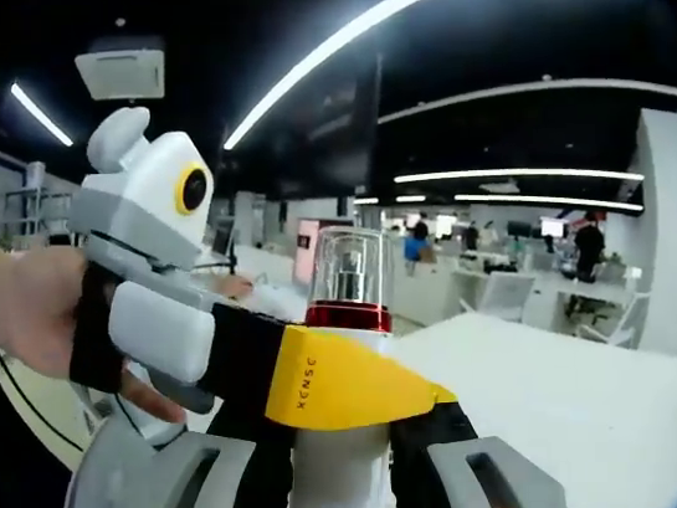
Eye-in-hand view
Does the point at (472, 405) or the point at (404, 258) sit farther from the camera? point at (404, 258)
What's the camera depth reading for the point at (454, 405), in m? 0.07
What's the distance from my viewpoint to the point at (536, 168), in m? 3.84
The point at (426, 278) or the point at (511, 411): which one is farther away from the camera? point at (426, 278)
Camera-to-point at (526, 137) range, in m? 3.05
